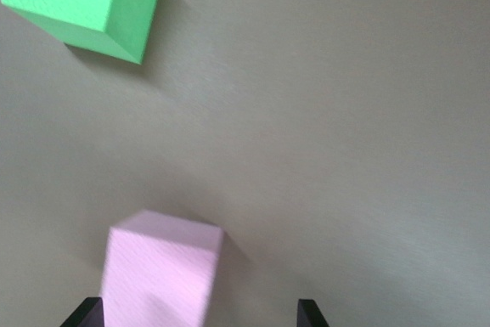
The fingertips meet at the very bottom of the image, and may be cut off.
To line the hand up with the green block seen at (x=105, y=19), how far left or right, and how far up or down? 51mm to the left; 153mm up
To line the hand up with the pink block seen at (x=162, y=256), how far left or right, and how far up or down? 22mm to the left; 25mm up
how much further does the gripper need to advance to be level with the green block seen at (x=105, y=19) 23mm
Would moving the gripper 49mm in its pointing direction leave it still before the pink block seen at (x=162, y=256)? Reply YES or NO. NO
